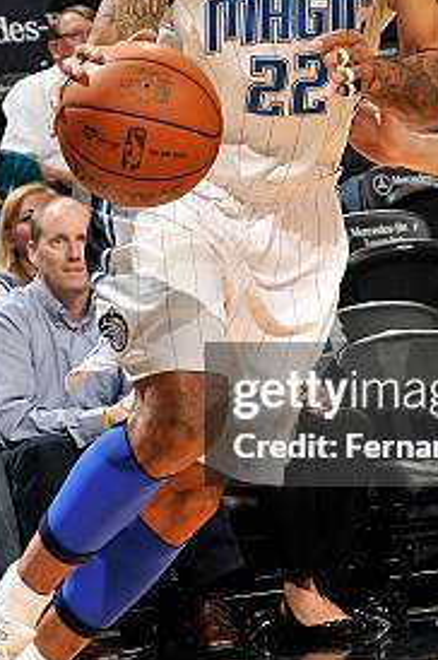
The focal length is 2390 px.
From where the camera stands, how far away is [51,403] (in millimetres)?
7002

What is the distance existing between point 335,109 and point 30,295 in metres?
2.39

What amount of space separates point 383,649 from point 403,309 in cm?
151

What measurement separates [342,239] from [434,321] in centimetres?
282

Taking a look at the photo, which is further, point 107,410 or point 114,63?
point 107,410

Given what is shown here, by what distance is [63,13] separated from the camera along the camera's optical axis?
28.8 ft

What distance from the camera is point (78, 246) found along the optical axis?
7.05 m

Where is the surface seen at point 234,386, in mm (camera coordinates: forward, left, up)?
(4759, -31, -112)

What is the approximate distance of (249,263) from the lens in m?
4.75

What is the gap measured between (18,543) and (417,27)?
2462 mm

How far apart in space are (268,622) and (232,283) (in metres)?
2.40

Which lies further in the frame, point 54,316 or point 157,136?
point 54,316

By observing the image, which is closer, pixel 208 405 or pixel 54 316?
pixel 208 405

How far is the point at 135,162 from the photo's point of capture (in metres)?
4.36

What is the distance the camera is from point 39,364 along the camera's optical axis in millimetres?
6964

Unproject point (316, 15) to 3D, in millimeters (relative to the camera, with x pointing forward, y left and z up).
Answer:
(4773, -195, 629)

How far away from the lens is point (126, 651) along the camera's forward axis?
6740 mm

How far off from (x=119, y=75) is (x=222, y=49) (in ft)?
1.49

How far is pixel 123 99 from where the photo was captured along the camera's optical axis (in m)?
4.35

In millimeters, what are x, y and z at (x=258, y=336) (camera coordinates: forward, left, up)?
(4778, -79, -12)

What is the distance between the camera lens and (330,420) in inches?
283
